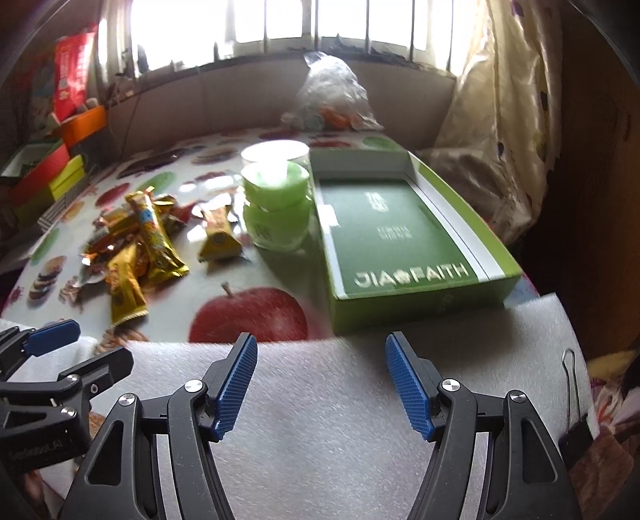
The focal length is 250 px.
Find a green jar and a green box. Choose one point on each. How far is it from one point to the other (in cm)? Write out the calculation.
Green jar: pixel (279, 205), depth ~ 17.3 cm
Green box: pixel (410, 251), depth ~ 20.4 cm
Gap in the image plane ~ 11.3 cm
Depth gap = 20.4 - 17.3 = 3.1 cm
Distance = sqrt(gap in the image plane**2 + depth gap**2) = sqrt(11.3**2 + 3.1**2) = 11.7 cm
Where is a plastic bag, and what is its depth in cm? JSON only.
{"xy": [332, 100], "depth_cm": 44.7}
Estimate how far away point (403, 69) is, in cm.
50.3
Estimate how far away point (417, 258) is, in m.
0.199
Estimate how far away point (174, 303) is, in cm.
16.9
